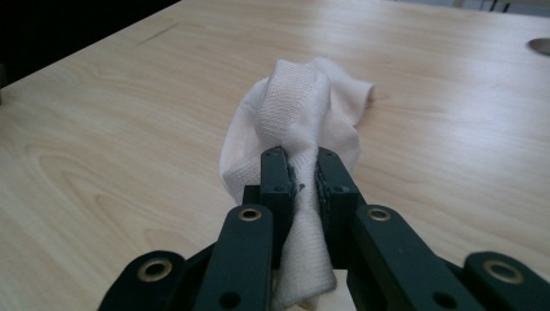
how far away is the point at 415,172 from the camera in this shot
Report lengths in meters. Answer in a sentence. The distance from the camera to the point at 415,172 is 0.210 meters.
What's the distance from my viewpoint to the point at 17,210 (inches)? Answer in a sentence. The distance between the lens and the point at 17,210 is 8.5 inches.
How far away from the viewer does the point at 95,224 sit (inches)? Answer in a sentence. The point at 95,224 sits 7.9 inches from the camera.
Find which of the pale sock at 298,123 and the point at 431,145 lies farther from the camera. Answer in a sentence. Of the pale sock at 298,123 and the point at 431,145, the more distant from the viewpoint is the point at 431,145.
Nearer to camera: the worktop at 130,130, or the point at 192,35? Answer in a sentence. In the comparison between the worktop at 130,130 and the point at 192,35, the closer to the camera is the worktop at 130,130.
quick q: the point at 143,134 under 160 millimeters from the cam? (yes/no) No.
